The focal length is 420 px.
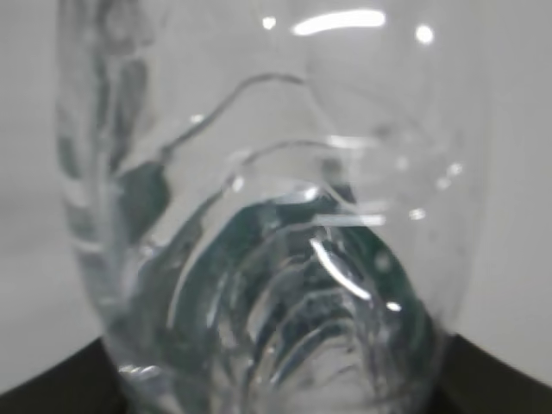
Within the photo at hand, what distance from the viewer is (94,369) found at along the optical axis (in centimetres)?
7.0

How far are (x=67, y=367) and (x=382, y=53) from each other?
322 millimetres

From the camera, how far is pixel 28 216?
8.42 inches

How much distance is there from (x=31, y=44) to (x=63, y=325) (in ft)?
0.502

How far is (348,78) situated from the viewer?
341 millimetres

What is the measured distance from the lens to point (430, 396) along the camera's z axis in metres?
0.068

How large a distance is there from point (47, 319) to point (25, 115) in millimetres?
106

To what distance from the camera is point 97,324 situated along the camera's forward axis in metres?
0.234

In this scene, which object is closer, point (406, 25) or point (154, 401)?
point (154, 401)

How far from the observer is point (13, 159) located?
0.214m

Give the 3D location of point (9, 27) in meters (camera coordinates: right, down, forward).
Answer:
(-0.142, -0.087, 0.225)

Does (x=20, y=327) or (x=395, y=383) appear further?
(x=20, y=327)

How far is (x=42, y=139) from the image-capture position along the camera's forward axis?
0.230m

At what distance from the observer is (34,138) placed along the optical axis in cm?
22.6

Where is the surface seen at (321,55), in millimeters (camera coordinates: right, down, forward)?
(35, -108, 339)

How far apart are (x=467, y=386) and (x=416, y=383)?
0.51 inches

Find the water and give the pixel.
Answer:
[293,293]
